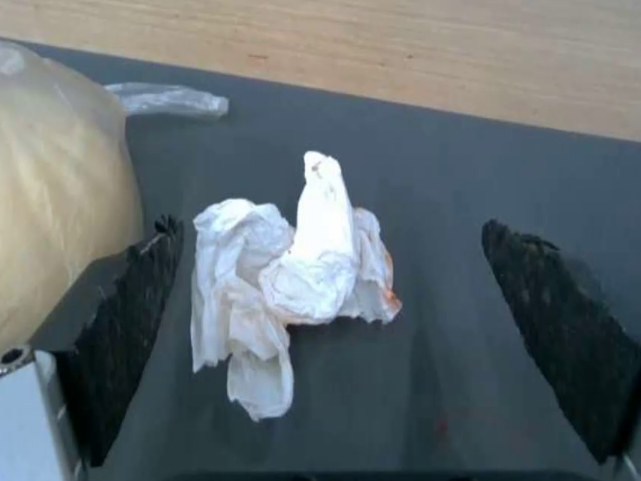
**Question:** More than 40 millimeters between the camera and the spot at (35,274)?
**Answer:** yes

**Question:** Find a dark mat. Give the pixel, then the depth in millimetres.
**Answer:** (509,188), 193 millimeters

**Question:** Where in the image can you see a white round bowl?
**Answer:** I'd need a view that shows the white round bowl, and this one doesn't.

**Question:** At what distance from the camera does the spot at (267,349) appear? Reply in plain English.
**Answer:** Close to 104 millimeters.

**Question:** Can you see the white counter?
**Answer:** no

